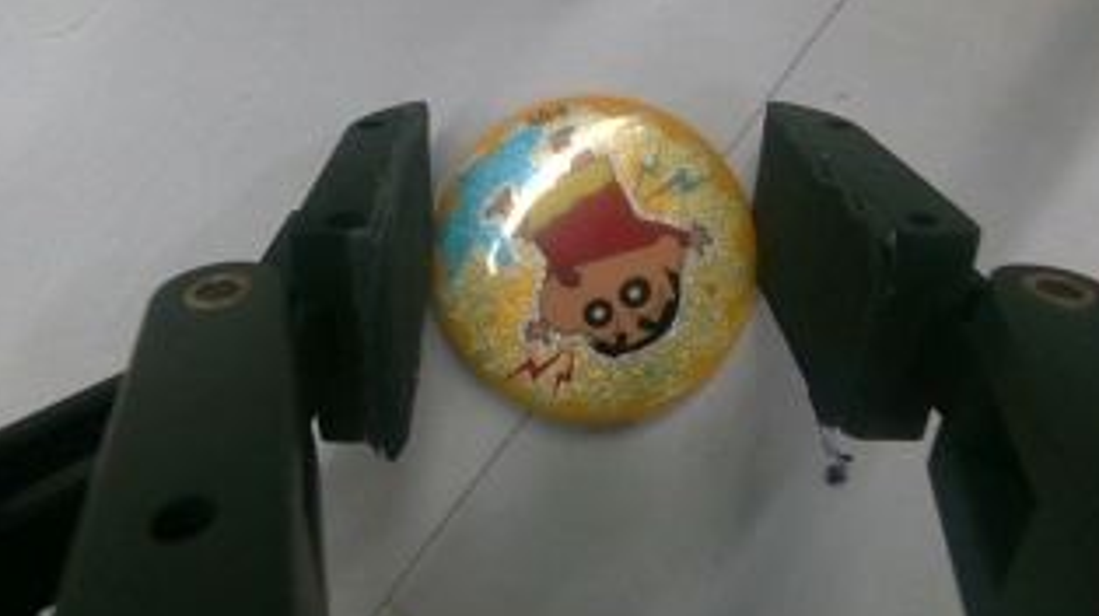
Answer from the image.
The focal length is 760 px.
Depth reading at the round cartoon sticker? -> 0.092 m
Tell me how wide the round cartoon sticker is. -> 0.040 m
